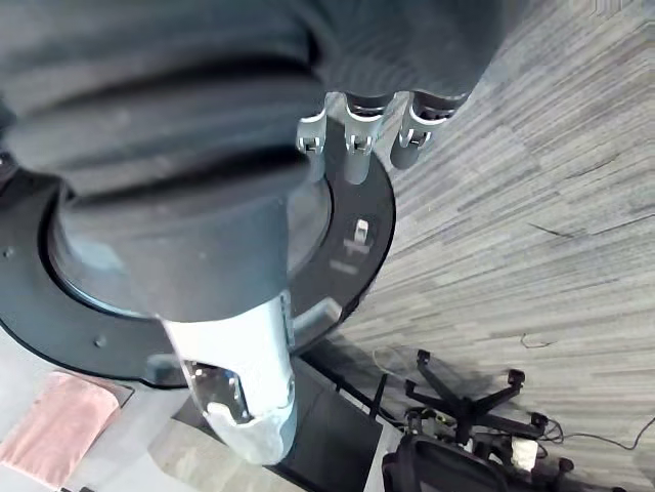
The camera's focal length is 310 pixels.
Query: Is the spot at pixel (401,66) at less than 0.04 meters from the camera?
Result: No.
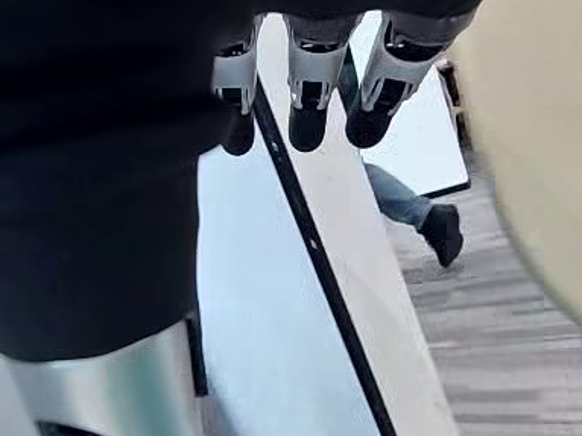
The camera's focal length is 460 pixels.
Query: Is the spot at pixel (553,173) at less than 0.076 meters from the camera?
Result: No.
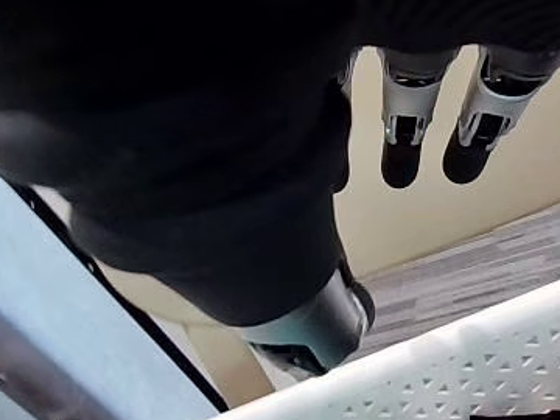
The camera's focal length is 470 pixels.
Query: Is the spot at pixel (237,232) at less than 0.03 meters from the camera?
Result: No.
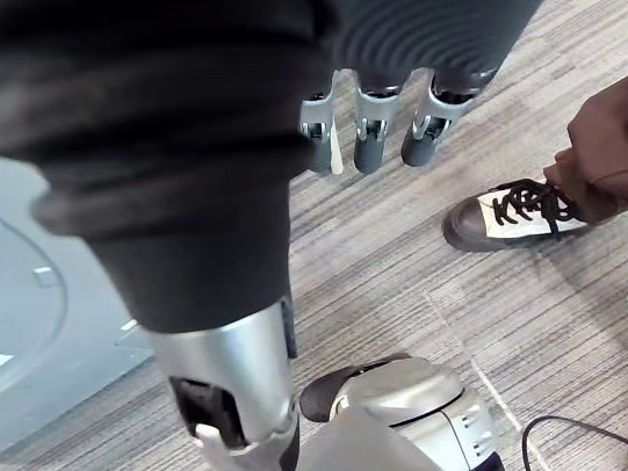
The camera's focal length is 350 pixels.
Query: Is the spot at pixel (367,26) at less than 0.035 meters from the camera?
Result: No.
